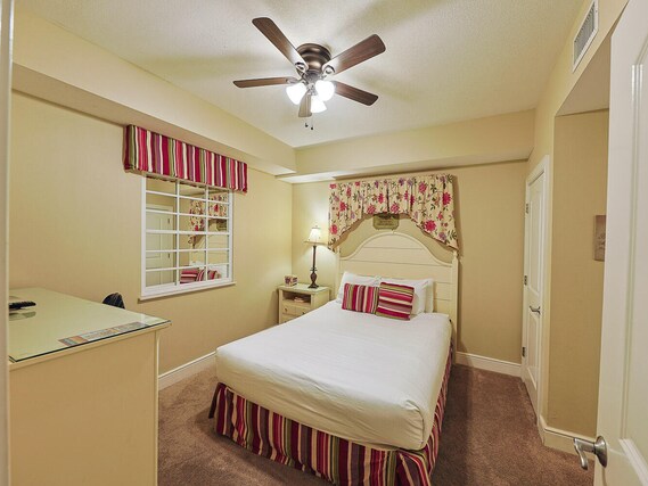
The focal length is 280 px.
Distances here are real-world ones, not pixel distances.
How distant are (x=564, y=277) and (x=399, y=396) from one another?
4.53 ft

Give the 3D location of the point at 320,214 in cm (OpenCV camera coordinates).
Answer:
(-4, -42, 404)

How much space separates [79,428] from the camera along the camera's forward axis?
100 cm

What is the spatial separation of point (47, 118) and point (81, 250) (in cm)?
92

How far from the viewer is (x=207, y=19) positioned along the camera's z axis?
1.58 meters

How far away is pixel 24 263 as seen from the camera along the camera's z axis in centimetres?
187

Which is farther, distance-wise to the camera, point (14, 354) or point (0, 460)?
point (14, 354)

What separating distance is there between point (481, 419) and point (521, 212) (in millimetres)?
1975

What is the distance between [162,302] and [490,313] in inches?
130

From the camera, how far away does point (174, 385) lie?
2648 mm

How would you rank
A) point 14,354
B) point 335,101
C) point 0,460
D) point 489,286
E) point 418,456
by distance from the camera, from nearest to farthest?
point 0,460
point 14,354
point 418,456
point 335,101
point 489,286

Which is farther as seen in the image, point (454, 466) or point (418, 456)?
point (454, 466)

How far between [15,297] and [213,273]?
1.69 metres

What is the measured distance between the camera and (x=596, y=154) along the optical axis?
165 centimetres

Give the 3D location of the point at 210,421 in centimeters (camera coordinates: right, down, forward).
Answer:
(-84, 134, 211)

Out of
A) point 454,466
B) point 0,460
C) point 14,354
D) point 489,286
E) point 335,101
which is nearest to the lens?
point 0,460

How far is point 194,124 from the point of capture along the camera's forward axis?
2.45 m

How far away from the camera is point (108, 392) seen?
1.07 metres

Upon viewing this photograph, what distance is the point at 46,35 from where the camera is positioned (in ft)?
5.44

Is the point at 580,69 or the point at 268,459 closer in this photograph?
the point at 580,69

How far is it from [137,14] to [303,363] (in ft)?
7.30

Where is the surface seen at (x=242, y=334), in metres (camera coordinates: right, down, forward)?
(-0.99, 1.12, 3.44)

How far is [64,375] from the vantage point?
961mm
